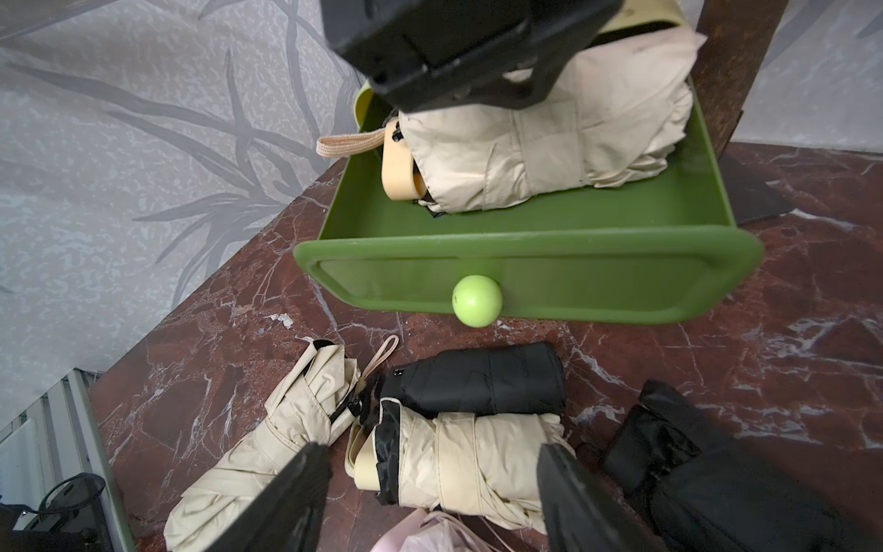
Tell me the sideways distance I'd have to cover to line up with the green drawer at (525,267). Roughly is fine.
right: 37 mm
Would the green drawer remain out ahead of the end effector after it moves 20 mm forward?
yes
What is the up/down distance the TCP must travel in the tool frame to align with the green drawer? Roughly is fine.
up: 36 mm
